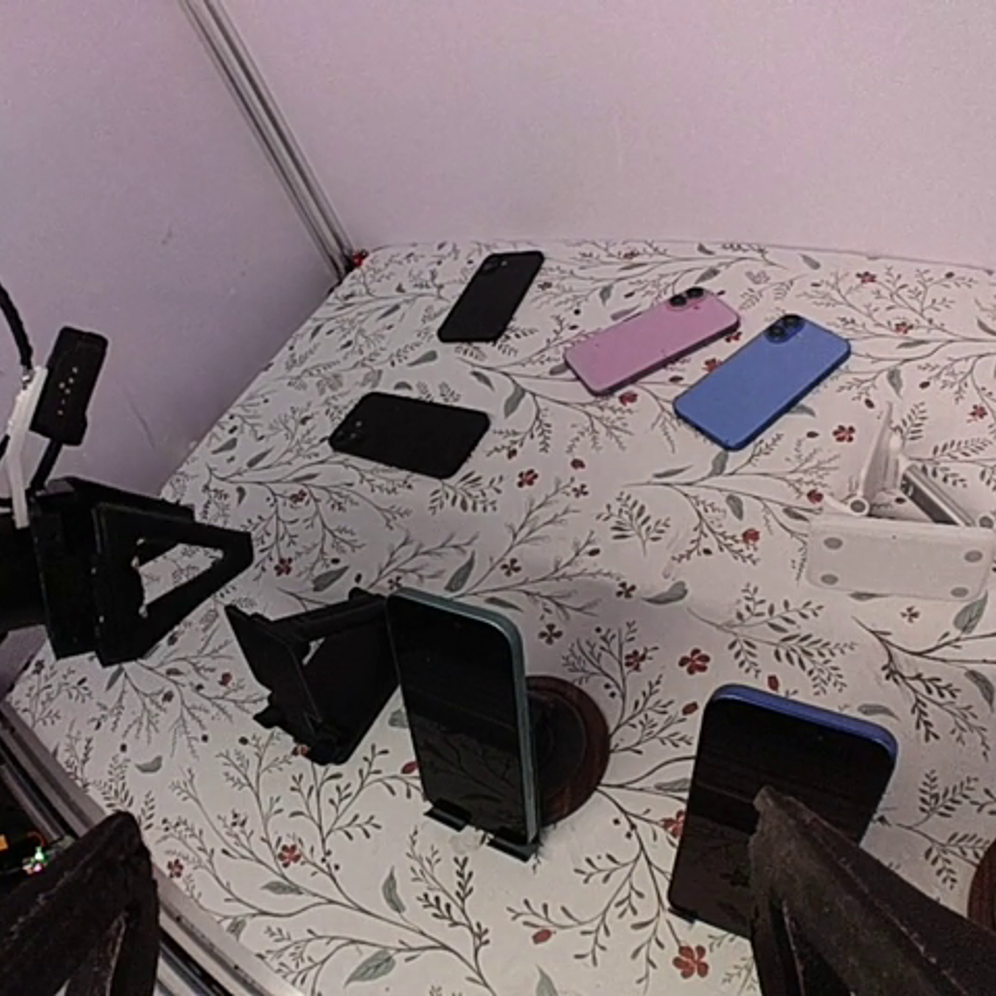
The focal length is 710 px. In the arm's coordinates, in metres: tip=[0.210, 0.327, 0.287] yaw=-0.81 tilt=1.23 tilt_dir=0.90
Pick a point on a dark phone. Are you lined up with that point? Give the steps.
Dark phone: pixel (824, 758)
Spot straight below the gripper: (664, 967)
Gap right in the picture ≈ 0.078 m
Gap up in the picture ≈ 0.047 m
Picture right, in the arm's axes = (cos(yaw), sin(yaw)) = (cos(-0.81), sin(-0.81)) = (0.689, -0.724)
Picture up, in the arm's axes = (-sin(yaw), cos(yaw)) = (0.724, 0.689)
Move = gap right · picture right + gap up · picture up = 0.078 · (0.689, -0.724) + 0.047 · (0.724, 0.689) = (0.088, -0.024) m
Target = tip + move = (0.210, 0.327) + (0.088, -0.024) = (0.298, 0.303) m
Length of the move = √(0.088² + (-0.024)²) = 0.091 m
Lined up (within 0.02 m)? 0.091 ≥ 0.02, so no
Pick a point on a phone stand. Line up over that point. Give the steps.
Phone stand: pixel (337, 654)
Spot straight below the gripper: (664, 967)
Gap right in the picture ≈ -0.163 m
Gap up in the picture ≈ 0.198 m
Picture right, in the arm's axes = (cos(yaw), sin(yaw)) = (cos(-0.81), sin(-0.81)) = (0.689, -0.724)
Picture up, in the arm's axes = (-sin(yaw), cos(yaw)) = (0.724, 0.689)
Move = gap right · picture right + gap up · picture up = -0.163 · (0.689, -0.724) + 0.198 · (0.724, 0.689) = (0.031, 0.254) m
Target = tip + move = (0.210, 0.327) + (0.031, 0.254) = (0.241, 0.581) m
Length of the move = √(0.031² + 0.254²) = 0.256 m
Lined up before moving (within 0.02 m)? 0.256 ≥ 0.02, so no
